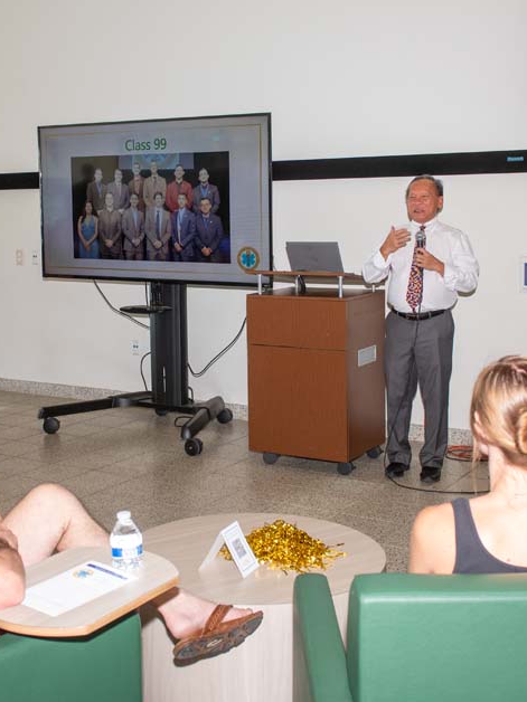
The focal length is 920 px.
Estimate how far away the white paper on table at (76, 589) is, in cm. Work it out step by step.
Edges: (28, 608), (118, 568)
True size ~ 21.0 cm
Size in pixels = sqrt((118 - 28)**2 + (608 - 568)**2) = 98 px
Distance = focal length * true size / size in pixels = 920 * 21.0 / 98 = 197.1 cm
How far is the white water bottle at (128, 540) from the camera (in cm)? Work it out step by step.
Edges: (124, 510), (127, 571)
True size ~ 13.9 cm
Size in pixels = sqrt((127 - 124)**2 + (571 - 510)**2) = 61 px
Distance = focal length * true size / size in pixels = 920 * 13.9 / 61 = 209.6 cm
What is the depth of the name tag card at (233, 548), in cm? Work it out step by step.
Edges: (229, 523), (204, 569)
True size ~ 14.8 cm
Size in pixels = sqrt((229 - 204)**2 + (569 - 523)**2) = 52 px
Distance = focal length * true size / size in pixels = 920 * 14.8 / 52 = 261.8 cm
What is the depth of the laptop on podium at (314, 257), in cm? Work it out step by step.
Edges: (286, 256), (341, 256)
True size ~ 31.4 cm
Size in pixels = 341 - 286 = 55 px
Distance = focal length * true size / size in pixels = 920 * 31.4 / 55 = 525.2 cm
